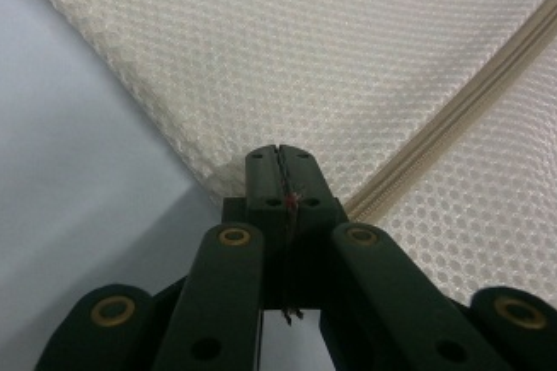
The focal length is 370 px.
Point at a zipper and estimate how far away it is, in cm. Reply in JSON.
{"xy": [477, 82], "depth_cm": 13.4}
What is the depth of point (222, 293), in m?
0.057
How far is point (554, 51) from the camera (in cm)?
14.7
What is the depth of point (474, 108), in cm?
13.1
